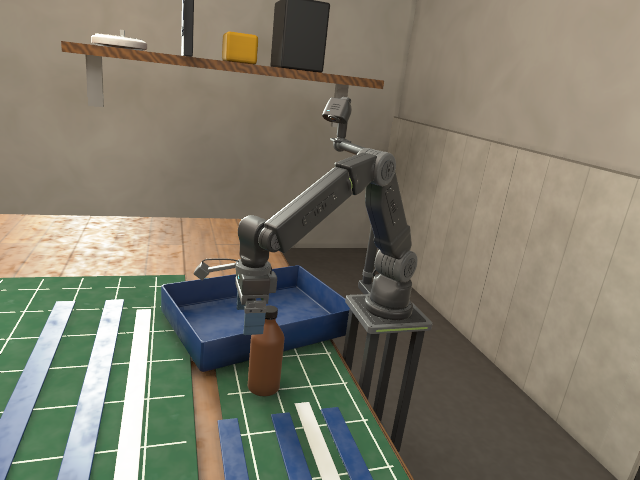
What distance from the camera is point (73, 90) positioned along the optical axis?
337.4cm

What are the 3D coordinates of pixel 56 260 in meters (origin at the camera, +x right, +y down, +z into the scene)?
(-0.990, 0.077, 1.750)

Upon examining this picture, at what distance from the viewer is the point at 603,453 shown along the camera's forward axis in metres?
2.10

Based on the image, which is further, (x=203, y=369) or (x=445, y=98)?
(x=445, y=98)

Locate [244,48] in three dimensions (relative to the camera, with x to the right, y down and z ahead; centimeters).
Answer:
(-42.8, -108.5, 264.0)

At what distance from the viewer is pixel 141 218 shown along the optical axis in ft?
7.60

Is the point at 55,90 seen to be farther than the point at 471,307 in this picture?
Yes

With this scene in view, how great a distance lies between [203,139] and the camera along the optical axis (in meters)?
3.75

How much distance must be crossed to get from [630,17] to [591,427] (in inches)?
73.23

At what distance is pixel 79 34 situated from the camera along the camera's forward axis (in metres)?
3.27

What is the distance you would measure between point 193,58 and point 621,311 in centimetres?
240.5

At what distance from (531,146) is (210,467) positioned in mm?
2412

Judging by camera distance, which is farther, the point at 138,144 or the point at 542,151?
the point at 138,144

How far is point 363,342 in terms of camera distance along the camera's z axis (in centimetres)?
287.0

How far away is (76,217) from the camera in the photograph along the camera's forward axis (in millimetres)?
2224

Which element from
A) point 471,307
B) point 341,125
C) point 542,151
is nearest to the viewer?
point 341,125

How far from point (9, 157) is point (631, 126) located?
3.89 meters

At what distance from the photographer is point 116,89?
11.320ft

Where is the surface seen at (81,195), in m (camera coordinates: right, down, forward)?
(-1.860, -0.347, 3.632)

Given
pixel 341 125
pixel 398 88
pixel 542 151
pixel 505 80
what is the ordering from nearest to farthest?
pixel 341 125
pixel 542 151
pixel 505 80
pixel 398 88

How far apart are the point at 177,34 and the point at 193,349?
295.3cm

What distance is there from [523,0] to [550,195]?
3.902ft

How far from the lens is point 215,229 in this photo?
228.5 cm
